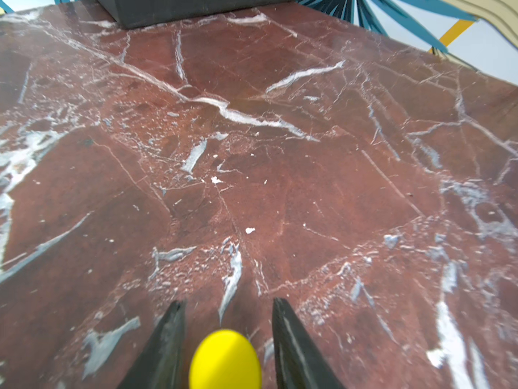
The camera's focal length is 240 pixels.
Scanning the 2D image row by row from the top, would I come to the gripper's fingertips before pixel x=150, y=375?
yes
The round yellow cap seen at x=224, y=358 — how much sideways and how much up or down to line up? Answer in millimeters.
left by 1, then down by 6
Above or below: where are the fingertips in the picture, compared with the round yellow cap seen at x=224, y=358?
above
